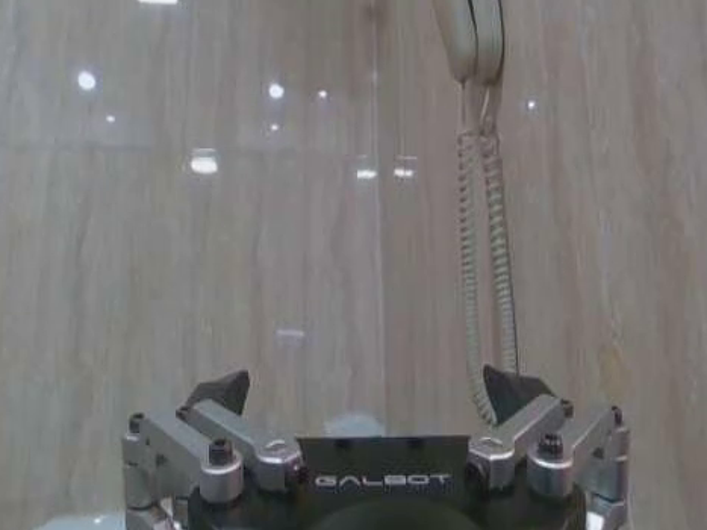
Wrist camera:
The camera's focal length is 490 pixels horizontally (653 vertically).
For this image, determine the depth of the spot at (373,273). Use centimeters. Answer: 104.1 centimeters
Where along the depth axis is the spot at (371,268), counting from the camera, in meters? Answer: 1.042 meters
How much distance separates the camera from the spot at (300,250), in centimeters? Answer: 103.3 centimeters
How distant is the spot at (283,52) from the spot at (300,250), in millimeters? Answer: 348 millimeters
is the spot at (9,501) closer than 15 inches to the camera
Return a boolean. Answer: false
